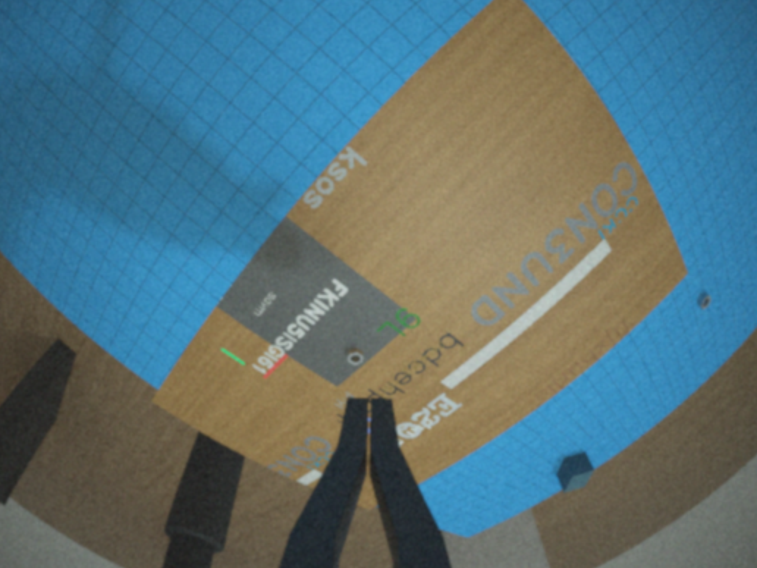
State the gripper-frame displacement from the fingertips to the block.
[1] left by 210mm, down by 205mm and forward by 78mm
[2] right by 210mm, up by 205mm and forward by 78mm
[3] right by 210mm, down by 205mm and forward by 78mm
[4] left by 210mm, up by 205mm and forward by 78mm
[3]
State the gripper-frame displacement from the fingertips to the surface at 138,147.
[1] left by 135mm, down by 101mm and forward by 87mm
[2] left by 135mm, up by 101mm and forward by 87mm
[3] right by 135mm, down by 101mm and forward by 87mm
[4] right by 135mm, up by 101mm and forward by 87mm
[2]
State the gripper-frame displacement from the fingertips to the surface at 374,74.
[1] right by 2mm, up by 129mm and forward by 93mm
[2] right by 2mm, down by 129mm and forward by 93mm
[1]
Say how far the tool tip is from the nut at 703,300.
[1] 305mm
[2] 32mm
[3] 68mm
[4] 144mm
[1]
